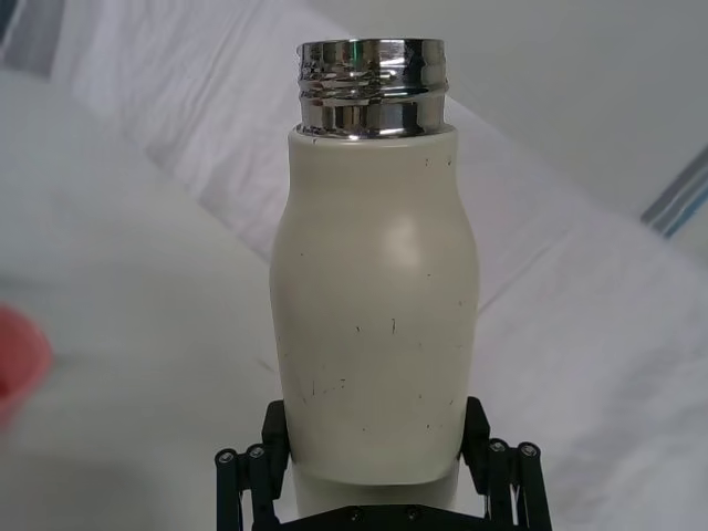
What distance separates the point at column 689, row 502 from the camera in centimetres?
49.3 cm
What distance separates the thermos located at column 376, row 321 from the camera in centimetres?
11.4 cm
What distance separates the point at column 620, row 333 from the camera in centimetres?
49.9 cm
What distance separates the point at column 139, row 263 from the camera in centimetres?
44.0 cm
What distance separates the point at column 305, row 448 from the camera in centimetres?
14.4 cm
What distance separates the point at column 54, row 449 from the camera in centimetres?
24.6 cm
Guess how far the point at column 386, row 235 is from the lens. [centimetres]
10.9 cm
